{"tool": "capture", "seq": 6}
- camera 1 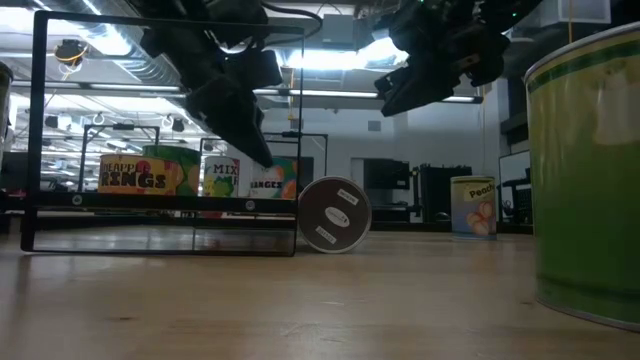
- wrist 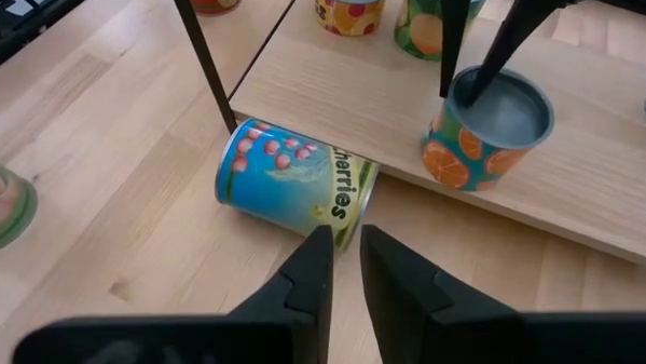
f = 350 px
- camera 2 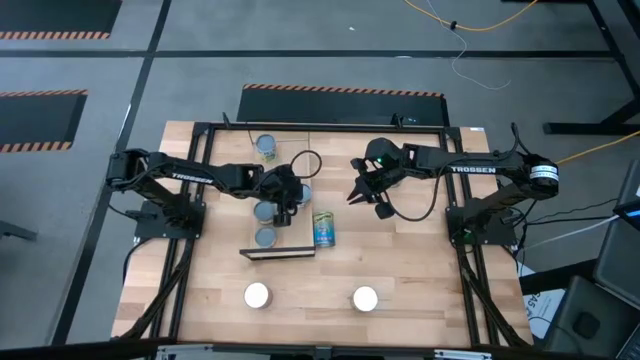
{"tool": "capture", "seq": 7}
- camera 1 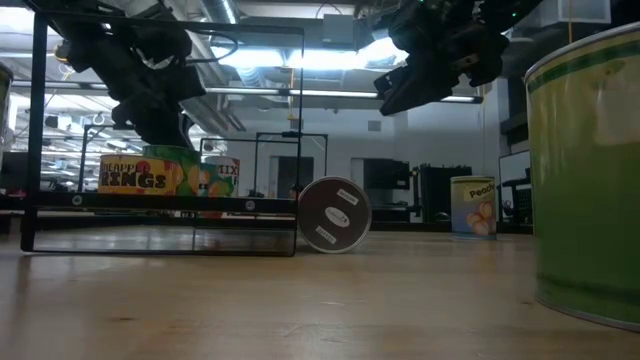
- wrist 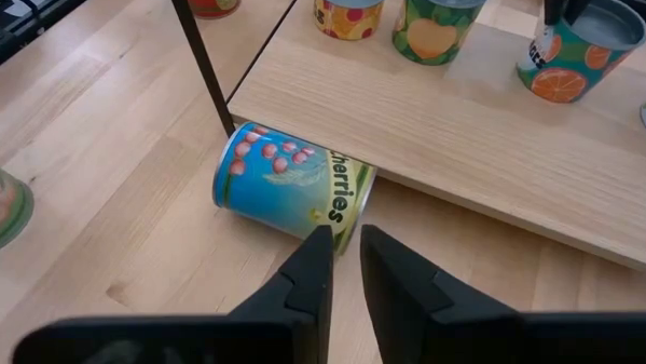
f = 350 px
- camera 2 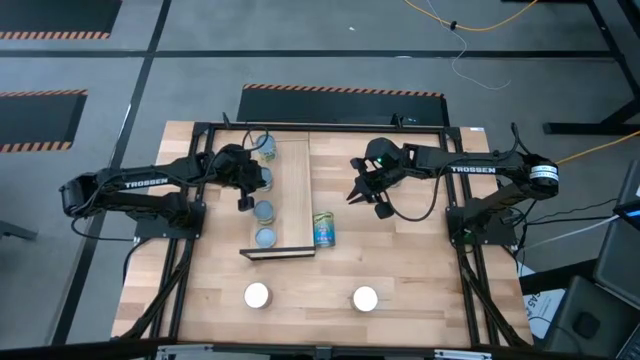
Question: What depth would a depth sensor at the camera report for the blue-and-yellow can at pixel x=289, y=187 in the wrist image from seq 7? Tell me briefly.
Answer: 22.4 centimetres, roughly.

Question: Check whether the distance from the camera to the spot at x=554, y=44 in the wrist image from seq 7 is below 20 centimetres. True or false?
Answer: false

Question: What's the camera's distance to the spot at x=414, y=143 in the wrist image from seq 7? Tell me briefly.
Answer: Looks like 27.1 centimetres.

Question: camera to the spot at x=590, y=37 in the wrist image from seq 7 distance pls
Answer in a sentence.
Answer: I'd say 26.4 centimetres.

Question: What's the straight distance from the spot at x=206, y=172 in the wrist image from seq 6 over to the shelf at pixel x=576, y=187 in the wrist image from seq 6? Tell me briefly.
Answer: Roughly 28.5 centimetres in a straight line.

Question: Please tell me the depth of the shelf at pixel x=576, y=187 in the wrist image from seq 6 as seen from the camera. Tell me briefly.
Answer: Roughly 25.9 centimetres.

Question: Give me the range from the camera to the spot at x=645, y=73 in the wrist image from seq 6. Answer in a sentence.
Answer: It's about 31.9 centimetres away.

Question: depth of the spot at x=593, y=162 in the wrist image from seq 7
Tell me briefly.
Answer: Estimated at 27.5 centimetres.

